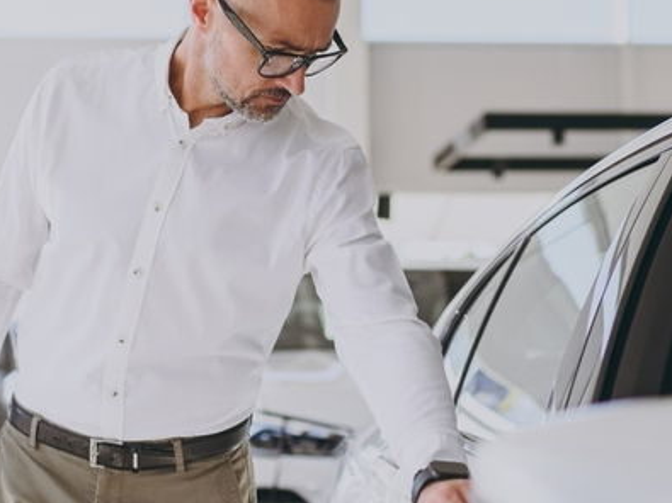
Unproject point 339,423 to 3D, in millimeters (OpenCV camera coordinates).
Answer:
(10, 540, 4875)

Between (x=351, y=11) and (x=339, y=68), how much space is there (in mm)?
593

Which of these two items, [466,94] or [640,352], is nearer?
[640,352]

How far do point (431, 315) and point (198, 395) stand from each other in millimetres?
3682

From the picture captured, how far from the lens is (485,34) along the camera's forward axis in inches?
620

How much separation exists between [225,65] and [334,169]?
23 centimetres

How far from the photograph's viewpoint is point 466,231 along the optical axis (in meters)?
16.0

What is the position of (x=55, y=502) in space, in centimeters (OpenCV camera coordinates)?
(-45, 40, 250)

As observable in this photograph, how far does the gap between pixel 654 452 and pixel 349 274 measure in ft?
5.29

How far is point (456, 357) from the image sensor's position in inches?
105

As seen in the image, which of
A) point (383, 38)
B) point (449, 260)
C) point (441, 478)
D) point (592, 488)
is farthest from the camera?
point (383, 38)

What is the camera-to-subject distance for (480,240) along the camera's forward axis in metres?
16.1

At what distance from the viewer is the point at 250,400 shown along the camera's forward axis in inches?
102

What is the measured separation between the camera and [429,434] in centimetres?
191

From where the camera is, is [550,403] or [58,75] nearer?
[550,403]

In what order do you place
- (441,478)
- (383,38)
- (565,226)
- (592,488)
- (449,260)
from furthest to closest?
(383,38) → (449,260) → (565,226) → (441,478) → (592,488)

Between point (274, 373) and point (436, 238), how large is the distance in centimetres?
1066

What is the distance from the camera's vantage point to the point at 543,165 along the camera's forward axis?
34.8 feet

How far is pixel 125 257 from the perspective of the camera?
7.98 feet

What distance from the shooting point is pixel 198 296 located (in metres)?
2.43

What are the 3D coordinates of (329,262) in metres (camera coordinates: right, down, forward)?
(-0.01, 0.02, 2.35)

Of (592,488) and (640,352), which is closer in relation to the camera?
(592,488)

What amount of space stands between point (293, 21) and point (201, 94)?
0.90ft
